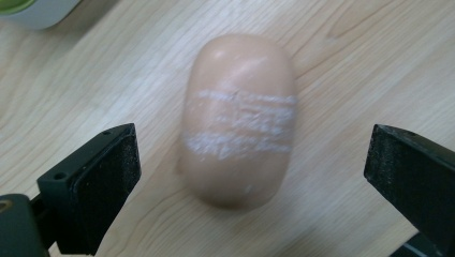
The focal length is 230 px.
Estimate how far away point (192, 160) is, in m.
0.112
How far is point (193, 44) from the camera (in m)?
0.131
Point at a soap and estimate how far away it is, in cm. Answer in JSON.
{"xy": [239, 119], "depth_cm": 10.7}
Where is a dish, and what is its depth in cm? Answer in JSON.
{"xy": [33, 12], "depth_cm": 10.8}
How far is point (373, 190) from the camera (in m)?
0.139
